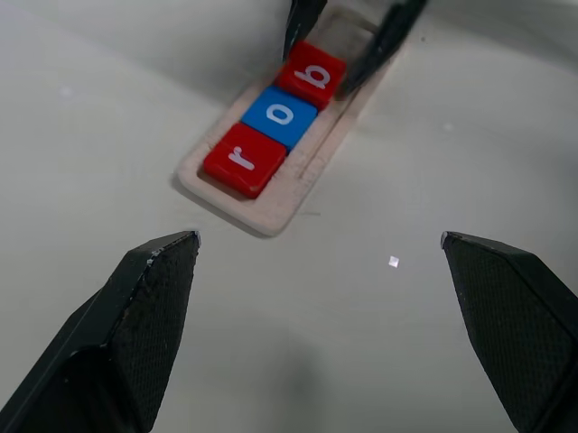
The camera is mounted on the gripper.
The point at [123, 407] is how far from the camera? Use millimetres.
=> About 62 millimetres.
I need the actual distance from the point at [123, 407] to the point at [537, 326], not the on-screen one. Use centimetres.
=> About 7.6 centimetres.
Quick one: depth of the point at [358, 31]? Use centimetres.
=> About 23.1 centimetres.
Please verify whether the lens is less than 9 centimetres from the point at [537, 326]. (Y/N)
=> Y.
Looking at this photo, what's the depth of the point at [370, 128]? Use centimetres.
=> About 19.9 centimetres.
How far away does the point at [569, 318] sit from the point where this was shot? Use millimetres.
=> About 61 millimetres.
